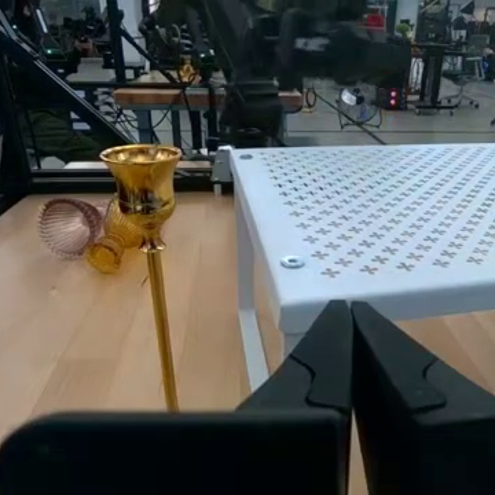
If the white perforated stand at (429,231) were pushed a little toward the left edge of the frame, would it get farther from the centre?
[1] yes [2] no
2
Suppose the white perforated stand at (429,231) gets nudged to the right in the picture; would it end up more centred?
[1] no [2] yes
1
